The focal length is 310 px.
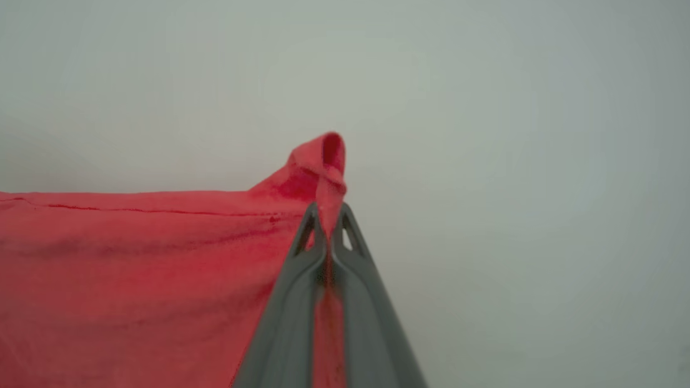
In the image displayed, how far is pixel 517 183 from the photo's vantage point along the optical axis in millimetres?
233

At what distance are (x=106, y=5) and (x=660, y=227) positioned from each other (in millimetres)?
513

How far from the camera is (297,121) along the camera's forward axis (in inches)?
8.93

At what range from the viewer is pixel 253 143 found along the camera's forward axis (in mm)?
237

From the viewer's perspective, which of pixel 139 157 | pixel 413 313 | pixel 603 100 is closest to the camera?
pixel 603 100

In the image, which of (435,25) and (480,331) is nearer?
(435,25)

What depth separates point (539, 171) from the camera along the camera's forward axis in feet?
0.75

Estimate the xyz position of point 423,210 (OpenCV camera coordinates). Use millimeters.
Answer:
(63, 13, 250)

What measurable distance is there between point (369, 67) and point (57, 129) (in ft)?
0.91

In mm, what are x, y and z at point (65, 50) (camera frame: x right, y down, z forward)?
(-233, -120, 229)

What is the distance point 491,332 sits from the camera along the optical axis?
0.992 ft

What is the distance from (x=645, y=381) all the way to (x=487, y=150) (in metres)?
0.32

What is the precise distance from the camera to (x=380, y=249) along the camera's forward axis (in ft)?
0.89

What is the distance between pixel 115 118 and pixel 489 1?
12.84 inches

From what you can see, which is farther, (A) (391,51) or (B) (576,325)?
(B) (576,325)

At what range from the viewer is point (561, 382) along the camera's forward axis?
326 millimetres

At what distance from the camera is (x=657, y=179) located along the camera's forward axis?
0.728ft

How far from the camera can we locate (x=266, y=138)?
23.4 centimetres

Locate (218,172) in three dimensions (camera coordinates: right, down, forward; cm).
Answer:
(-10.6, -1.8, 24.9)

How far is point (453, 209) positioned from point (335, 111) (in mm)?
121

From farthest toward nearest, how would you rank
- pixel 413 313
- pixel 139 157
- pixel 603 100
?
1. pixel 413 313
2. pixel 139 157
3. pixel 603 100

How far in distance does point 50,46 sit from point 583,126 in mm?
420
